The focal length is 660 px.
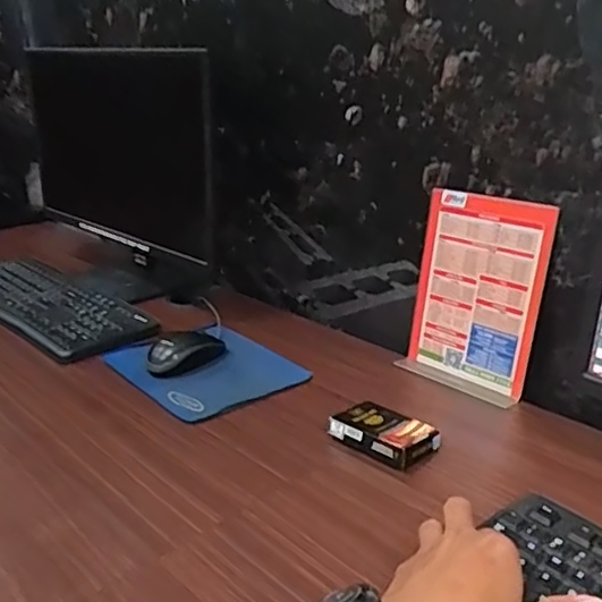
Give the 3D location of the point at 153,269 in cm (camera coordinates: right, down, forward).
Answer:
(-24.7, -5.3, 110.3)

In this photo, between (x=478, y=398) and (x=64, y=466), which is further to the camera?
(x=478, y=398)

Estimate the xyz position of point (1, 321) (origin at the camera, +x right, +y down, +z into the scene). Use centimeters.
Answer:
(-42.0, 2.9, 91.2)

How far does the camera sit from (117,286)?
3.433ft

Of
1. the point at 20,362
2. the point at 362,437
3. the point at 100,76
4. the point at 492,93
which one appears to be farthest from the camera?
the point at 100,76

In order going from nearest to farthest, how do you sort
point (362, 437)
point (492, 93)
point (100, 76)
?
point (362, 437) < point (492, 93) < point (100, 76)

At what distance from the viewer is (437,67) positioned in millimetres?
747

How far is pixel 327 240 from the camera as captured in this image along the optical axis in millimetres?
933

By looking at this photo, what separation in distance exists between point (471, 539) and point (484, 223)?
1.397ft

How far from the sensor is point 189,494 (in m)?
0.65

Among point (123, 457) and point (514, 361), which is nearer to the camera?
point (123, 457)

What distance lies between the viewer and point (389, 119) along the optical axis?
2.660 feet

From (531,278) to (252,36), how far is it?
1.672 feet

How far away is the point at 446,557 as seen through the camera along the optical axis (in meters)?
0.38

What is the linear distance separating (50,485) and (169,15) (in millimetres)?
778

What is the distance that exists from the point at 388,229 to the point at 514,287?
0.630 ft

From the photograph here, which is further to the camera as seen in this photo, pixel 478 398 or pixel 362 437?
pixel 478 398

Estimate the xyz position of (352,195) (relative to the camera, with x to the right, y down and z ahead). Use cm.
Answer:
(6.7, -13.9, 88.5)

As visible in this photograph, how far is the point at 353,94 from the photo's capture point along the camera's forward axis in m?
0.84

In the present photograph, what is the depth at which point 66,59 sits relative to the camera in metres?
1.08

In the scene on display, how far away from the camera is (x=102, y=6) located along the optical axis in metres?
1.25

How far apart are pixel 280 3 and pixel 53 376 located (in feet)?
1.85

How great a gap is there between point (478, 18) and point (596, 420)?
0.44 m
